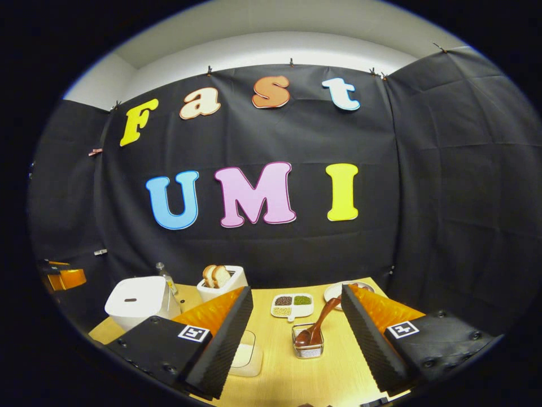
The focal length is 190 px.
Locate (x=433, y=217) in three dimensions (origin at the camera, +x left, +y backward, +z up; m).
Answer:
(-0.807, -0.633, -0.074)

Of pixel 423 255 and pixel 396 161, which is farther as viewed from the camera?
pixel 396 161

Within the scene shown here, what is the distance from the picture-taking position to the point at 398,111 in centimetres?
77.6

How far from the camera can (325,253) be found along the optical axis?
85.2 cm

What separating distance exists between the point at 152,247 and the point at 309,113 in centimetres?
117.5

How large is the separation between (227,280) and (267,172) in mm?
550

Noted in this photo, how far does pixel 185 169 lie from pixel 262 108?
1.705ft

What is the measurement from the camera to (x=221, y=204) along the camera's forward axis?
2.737 feet

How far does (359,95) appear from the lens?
2.707ft

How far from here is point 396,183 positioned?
2.770ft

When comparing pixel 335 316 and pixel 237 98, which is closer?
pixel 335 316

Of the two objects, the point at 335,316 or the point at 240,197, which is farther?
the point at 240,197

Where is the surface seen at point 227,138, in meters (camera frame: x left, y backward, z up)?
(0.219, -0.816, 0.359)

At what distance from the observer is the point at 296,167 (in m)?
0.831

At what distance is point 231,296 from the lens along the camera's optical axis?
12.0 cm

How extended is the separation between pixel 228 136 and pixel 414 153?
997mm

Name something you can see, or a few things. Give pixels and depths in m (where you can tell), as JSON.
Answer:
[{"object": "cooker", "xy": [138, 297]}, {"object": "wire chopstick holder", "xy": [309, 352]}, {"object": "small bottle", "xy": [161, 271], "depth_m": 0.657}, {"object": "wooden table", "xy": [282, 379]}]

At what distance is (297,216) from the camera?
2.763 ft
